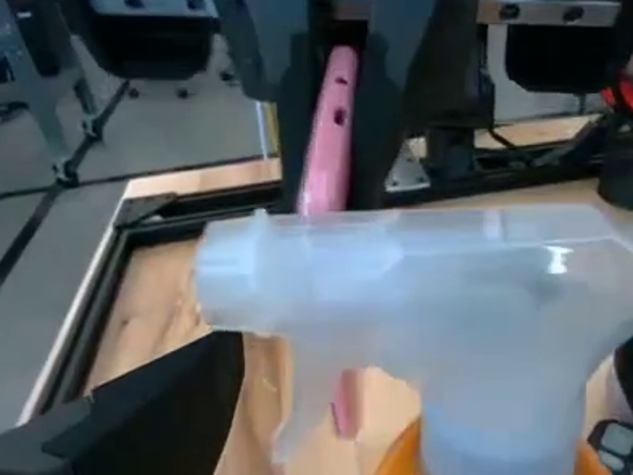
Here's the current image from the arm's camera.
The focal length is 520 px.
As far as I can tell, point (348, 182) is 5.1 inches from the camera.
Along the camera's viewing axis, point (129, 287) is 21.5 inches out.
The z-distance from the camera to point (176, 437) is 3.2 inches.
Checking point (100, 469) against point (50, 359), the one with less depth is point (100, 469).
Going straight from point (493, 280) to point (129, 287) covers 20.2 inches.
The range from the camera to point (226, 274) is 3.5 inches.
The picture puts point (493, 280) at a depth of 3.2 inches.
